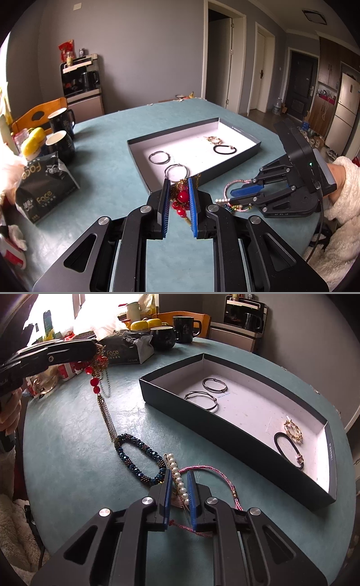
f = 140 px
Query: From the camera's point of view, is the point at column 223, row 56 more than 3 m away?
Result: nope
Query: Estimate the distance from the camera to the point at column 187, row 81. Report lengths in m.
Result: Its depth is about 1.640 m.
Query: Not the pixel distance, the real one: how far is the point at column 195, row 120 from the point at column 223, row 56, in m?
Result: Roughly 2.384 m.
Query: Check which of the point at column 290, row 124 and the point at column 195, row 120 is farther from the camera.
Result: Farther: the point at column 195, row 120
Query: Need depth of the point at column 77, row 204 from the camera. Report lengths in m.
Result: The camera is 0.201 m from the point at column 77, row 204.
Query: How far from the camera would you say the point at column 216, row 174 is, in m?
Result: 0.265 m from the camera.
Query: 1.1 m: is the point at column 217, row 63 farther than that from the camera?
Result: yep
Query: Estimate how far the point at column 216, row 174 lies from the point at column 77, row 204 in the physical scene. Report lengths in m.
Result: Best guess: 0.287 m.
